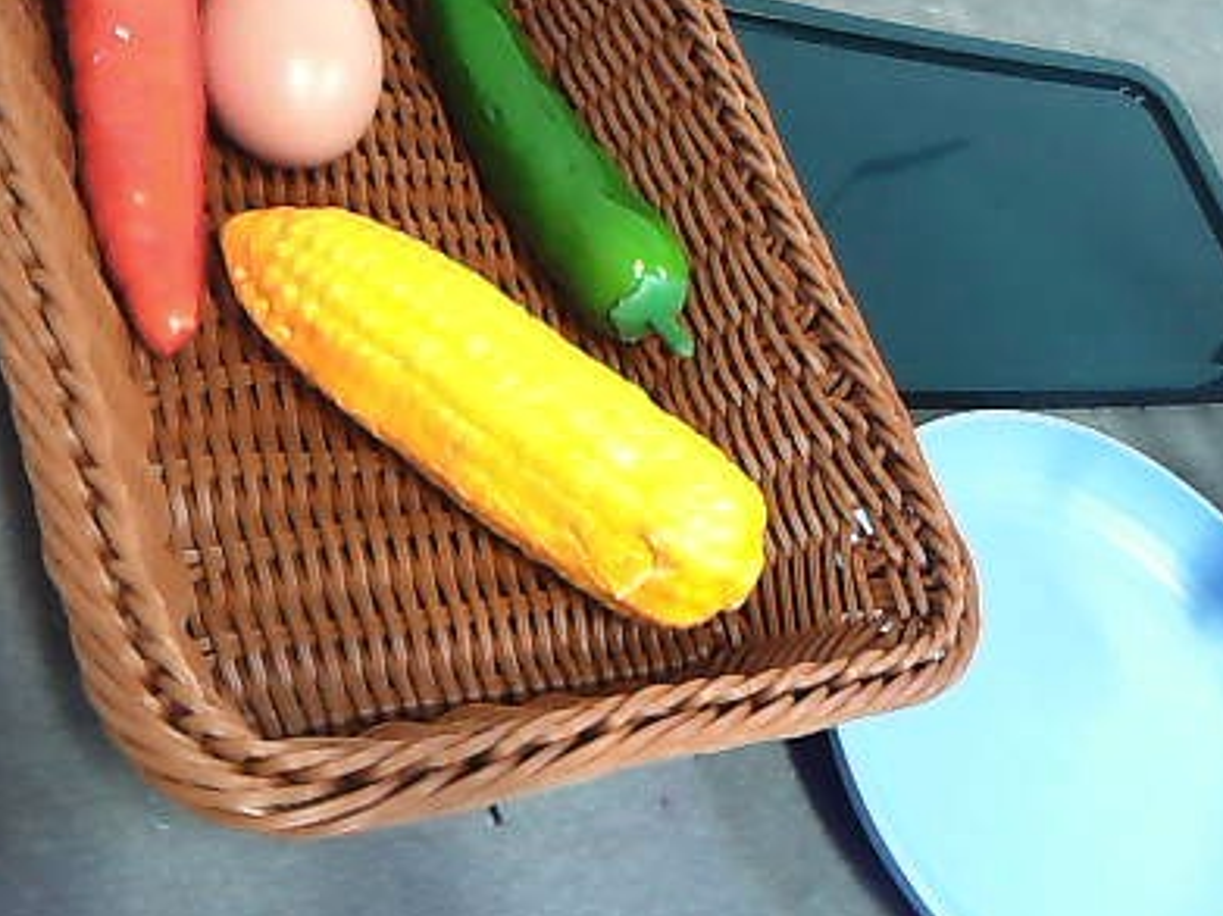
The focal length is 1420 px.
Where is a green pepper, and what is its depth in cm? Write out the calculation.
Pixel: (542, 151)
Opposite edges: (479, 165), (574, 111)
Apparent span = sqrt((574 - 479)^2 + (165 - 111)^2) = 109 px
Physical span: about 2.9 cm
Depth = focal length * physical span / apparent span = 1420 * 2.9 / 109 = 37.8 cm
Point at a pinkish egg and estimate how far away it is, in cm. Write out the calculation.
Pixel: (292, 54)
Opposite edges: (204, 54), (383, 54)
Apparent span = 383 - 204 = 179 px
Physical span: about 4.1 cm
Depth = focal length * physical span / apparent span = 1420 * 4.1 / 179 = 32.5 cm
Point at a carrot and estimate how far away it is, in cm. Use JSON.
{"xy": [139, 73], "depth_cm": 31.5}
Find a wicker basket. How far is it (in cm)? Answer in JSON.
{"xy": [214, 726], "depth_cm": 23.5}
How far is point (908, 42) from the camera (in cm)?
54.8
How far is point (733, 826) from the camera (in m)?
0.36
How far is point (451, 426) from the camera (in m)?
0.31
